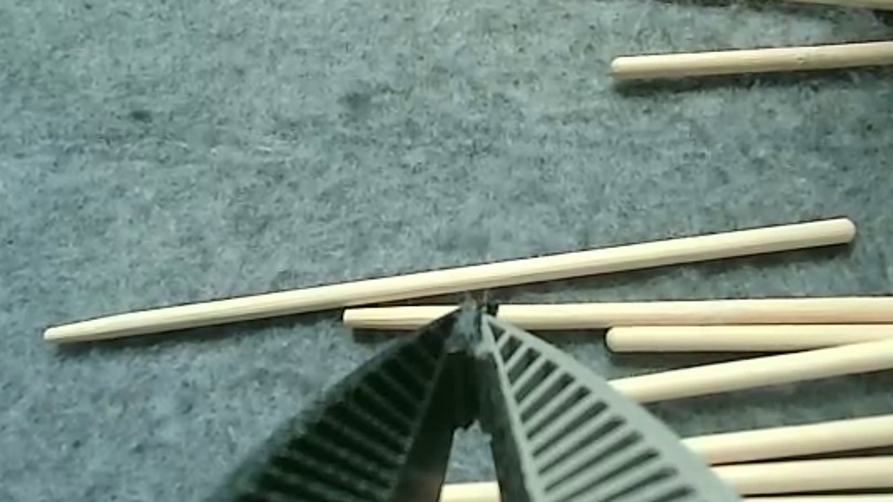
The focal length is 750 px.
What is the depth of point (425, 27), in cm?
21.1
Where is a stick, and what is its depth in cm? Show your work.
Location: (450, 281)
Edges: (43, 334), (854, 229)
Size in the image = √((854 - 43)² + (334 - 229)²) = 818 px
Physical size ≈ 19.3 cm
Depth = focal length × physical size / size in the image = 750 × 19.3 / 818 = 17.7 cm
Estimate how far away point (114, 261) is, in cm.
19.5
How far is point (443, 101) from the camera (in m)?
0.201
